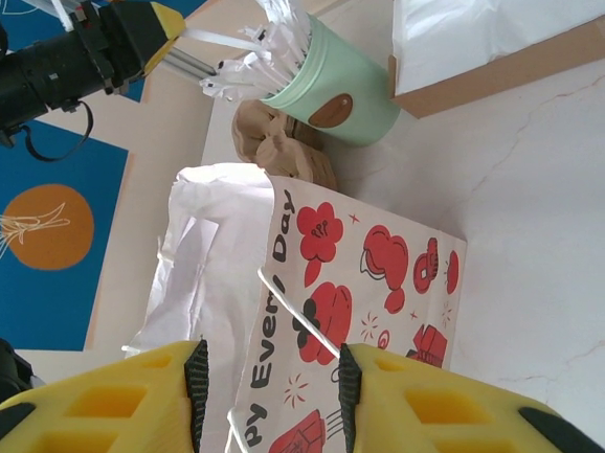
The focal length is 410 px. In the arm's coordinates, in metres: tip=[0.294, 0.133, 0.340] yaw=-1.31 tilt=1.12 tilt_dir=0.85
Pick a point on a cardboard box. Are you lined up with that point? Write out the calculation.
Cardboard box: at (578, 46)
Spot straight below the gripper: right of the image
Offset right in the image ≈ 0.043 m, after correcting for the viewing angle (in raw pixels, the point is left of the landing spot)
Offset up in the image ≈ 0.253 m
Image right, in the arm's axes = (cos(yaw), sin(yaw)) = (cos(-1.31), sin(-1.31)) = (0.258, -0.966)
Image up, in the arm's axes = (-sin(yaw), cos(yaw)) = (0.966, 0.258)
Move = offset right * image right + offset up * image up = 0.043 * (0.258, -0.966) + 0.253 * (0.966, 0.258) = (0.255, 0.024) m
Goal = tip + move = (0.294, 0.133) + (0.255, 0.024) = (0.549, 0.157) m
Length of the move = sqrt(0.255^2 + 0.024^2) = 0.256 m
Lined up (within 0.02 m)? 0.256 >= 0.02, so no
